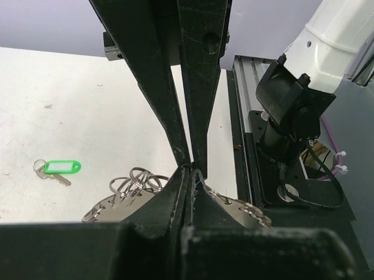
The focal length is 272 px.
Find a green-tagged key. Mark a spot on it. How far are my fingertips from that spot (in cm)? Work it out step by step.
Where the fingertips would meet: pixel (189, 174), depth ≈ 14.9 cm
Green-tagged key: pixel (61, 167), depth ≈ 37.3 cm
Forward = object depth - fingertip depth = 37.3 - 14.9 = 22.4 cm
Right of the fingertips ≈ -18.5 cm
Down from the fingertips ≈ 1.7 cm
Distance = √(forward² + right² + down²) = √(22.4² + (-18.5)² + 1.7²) = 29.1 cm
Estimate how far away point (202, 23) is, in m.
0.110
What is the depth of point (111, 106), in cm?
47.6
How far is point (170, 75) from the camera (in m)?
0.128
